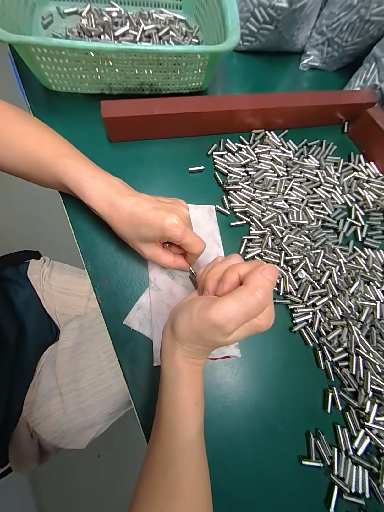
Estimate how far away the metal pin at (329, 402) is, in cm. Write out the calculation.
Opposite edges: (329, 389), (327, 413)
Physical size ≈ 2.5 cm
Apparent size = √((329 - 327)² + (413 - 389)²) = 24 px
Focal length ≈ 200 px
Distance = focal length × physical size / apparent size = 200 × 2.5 / 24 = 20.8 cm
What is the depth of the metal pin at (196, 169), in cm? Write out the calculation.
Opposite edges: (188, 170), (204, 168)
Physical size ≈ 2.3 cm
Apparent size = √((204 - 188)² + (170 - 168)²) = 16 px
Distance = focal length × physical size / apparent size = 200 × 2.3 / 16 = 28.7 cm
